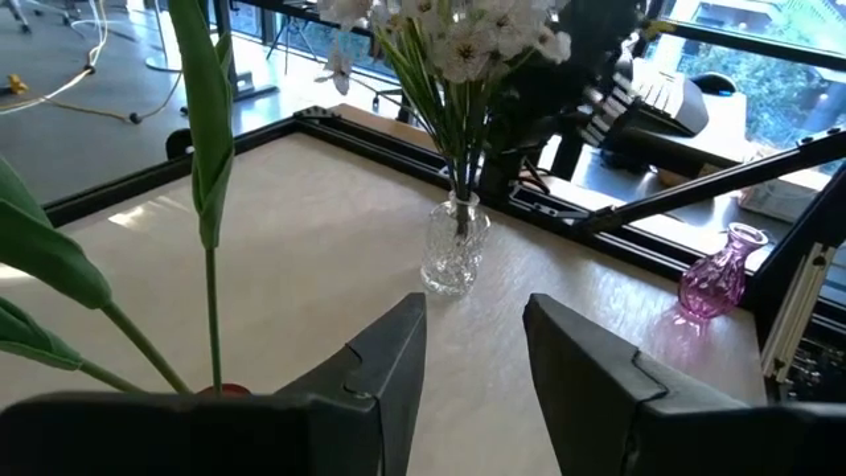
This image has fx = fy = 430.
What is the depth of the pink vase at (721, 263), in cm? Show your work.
Actual size ≈ 11.4 cm
Edges: (697, 316), (740, 224)
Size in pixels = √((740 − 697)² + (316 − 224)²) = 102 px
Distance = focal length × actual size / size in pixels = 430 × 11.4 / 102 = 48.1 cm
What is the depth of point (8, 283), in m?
0.391
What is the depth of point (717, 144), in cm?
85.2
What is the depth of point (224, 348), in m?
0.374
